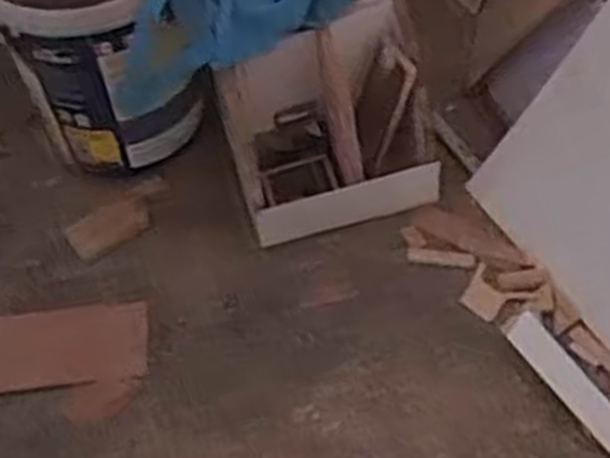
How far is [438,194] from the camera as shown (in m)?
1.450

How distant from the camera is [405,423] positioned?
1.264m

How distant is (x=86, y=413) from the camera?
1285mm

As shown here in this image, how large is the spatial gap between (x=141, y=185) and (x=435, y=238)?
46.8cm

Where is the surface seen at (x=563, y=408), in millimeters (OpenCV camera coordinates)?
(341, 237, 1257)

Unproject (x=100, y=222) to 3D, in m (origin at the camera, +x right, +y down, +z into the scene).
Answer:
(-0.313, -0.010, 1.461)

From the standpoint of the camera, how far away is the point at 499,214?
1442 mm

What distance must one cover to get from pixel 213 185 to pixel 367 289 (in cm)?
31.4

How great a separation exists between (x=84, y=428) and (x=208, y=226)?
36.5 cm

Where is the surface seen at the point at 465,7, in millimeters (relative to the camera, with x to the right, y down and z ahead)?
(300, -412, 1750)

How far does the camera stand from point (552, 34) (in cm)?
151.9

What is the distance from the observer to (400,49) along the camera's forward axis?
1349mm

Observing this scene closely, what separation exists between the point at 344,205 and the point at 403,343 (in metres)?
0.224

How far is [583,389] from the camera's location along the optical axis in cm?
127.2

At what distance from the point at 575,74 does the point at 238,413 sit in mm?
677

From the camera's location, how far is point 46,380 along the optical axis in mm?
1323

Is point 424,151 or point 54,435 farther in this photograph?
point 424,151

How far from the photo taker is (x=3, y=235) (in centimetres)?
145.2

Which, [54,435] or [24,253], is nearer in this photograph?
[54,435]

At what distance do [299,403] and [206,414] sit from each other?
124mm
